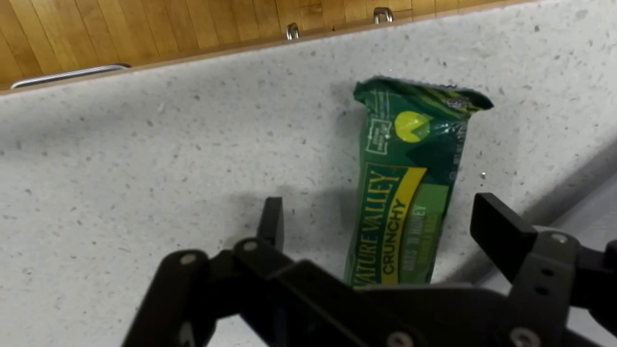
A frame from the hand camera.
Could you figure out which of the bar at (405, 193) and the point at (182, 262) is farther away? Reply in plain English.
Of the bar at (405, 193) and the point at (182, 262), the one with the larger depth is the bar at (405, 193).
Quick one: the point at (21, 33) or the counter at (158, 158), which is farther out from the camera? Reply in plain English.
Measured from the camera, the farther of the counter at (158, 158) and the point at (21, 33) is the point at (21, 33).
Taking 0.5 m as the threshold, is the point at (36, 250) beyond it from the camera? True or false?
false
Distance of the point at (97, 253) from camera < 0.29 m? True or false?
true
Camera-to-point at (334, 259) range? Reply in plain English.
The photo places the point at (334, 259) at a depth of 0.192 m.
